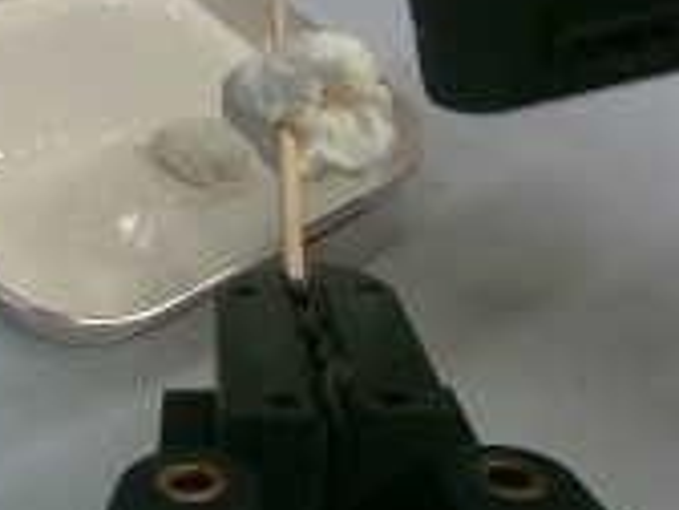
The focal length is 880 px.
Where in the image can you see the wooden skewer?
(293, 208)

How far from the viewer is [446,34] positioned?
136 mm

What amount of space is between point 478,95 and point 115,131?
15.4cm

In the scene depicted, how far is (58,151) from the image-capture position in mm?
252

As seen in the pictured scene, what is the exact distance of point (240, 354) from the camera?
8.9 centimetres

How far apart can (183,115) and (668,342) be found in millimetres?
164

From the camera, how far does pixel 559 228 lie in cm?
30.0

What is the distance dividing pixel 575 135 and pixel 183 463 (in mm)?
290

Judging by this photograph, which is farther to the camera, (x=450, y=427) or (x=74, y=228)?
(x=74, y=228)

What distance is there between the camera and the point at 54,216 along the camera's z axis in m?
0.23

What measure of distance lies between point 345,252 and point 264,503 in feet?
0.61

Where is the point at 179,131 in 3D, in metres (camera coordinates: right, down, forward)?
(-0.049, -0.037, 0.266)

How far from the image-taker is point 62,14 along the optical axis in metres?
0.30

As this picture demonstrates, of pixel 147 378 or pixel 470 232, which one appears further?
pixel 470 232

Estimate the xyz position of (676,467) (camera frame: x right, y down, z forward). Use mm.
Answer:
(89, 57, 245)

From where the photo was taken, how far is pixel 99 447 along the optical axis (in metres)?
0.19

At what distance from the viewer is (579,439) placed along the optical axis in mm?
241

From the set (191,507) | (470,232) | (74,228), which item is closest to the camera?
(191,507)
